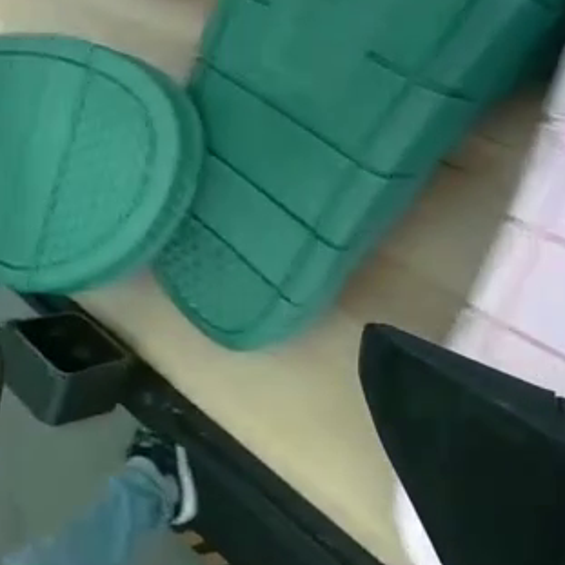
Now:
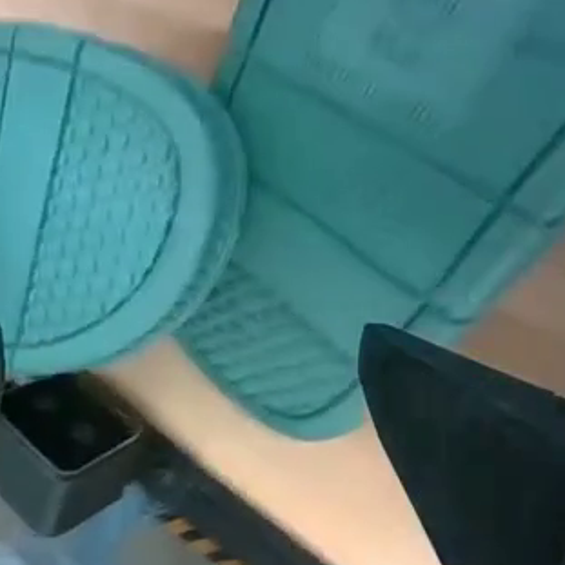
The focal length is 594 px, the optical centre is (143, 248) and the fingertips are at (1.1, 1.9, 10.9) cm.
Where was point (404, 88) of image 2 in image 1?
[302, 84]
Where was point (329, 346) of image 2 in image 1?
[255, 272]
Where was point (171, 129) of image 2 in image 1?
[150, 110]
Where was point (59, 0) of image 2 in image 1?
[85, 19]
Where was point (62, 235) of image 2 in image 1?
[72, 185]
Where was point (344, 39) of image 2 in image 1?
[267, 50]
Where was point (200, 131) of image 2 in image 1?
[170, 112]
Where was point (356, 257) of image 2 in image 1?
[272, 202]
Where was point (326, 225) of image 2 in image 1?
[253, 181]
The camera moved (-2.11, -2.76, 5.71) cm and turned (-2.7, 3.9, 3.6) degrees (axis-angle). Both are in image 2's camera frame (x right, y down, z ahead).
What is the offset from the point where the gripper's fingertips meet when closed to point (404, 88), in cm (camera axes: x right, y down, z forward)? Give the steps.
Match in image 1: (302, 84)
Lens distortion: small
With the camera's turn undone = (302, 84) rotated by (2.7, -3.9, -3.6) degrees = (250, 48)
Shift in x = 250 - 404 = -154 px
Pixels from centre = 250 - 143 = 107 px
Depth = (focal length × move right - pixels from centre × move ahead) / shift = (594 × (-2.11) - 107 × 5.71) / (-154) = (-1253.34 - 610.97) / (-154) = -1864.31 / (-154) = 12.1 cm
Right of the camera = (x - centre x) × depth / focal length = (404 - 143) × 12.1 / 594 = 5.3 cm
Down from the camera = (y - centre y) × depth / focal length = (88 - 248) × 12.1 / 594 = -3.3 cm
Offset = (right, down, depth) - fingertips = (5.3, -3.3, 12.1) - (1.1, 1.9, 10.9) = (4.2, -5.2, 1.2) cm
Between the fingers? no
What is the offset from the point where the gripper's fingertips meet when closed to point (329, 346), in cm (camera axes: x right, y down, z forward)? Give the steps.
Match in image 1: (255, 272)
Lens distortion: small
With the camera's turn undone = (255, 272) rotated by (2.7, -3.9, -3.6) degrees = (214, 238)
Shift in x = 214 - 329 = -115 px
Pixels from centre = 214 - 143 = 71 px
Depth = (focal length × move right - pixels from centre × move ahead) / shift = (594 × (-2.11) - 71 × 5.71) / (-115) = (-1253.34 - 405.41) / (-115) = -1658.75 / (-115) = 14.4 cm
Right of the camera = (x - centre x) × depth / focal length = (329 - 143) × 14.4 / 594 = 4.5 cm
Down from the camera = (y - centre y) × depth / focal length = (346 - 248) × 14.4 / 594 = 2.4 cm
Offset = (right, down, depth) - fingertips = (4.5, 2.4, 14.4) - (1.1, 1.9, 10.9) = (3.4, 0.5, 3.5) cm
Between the fingers? no
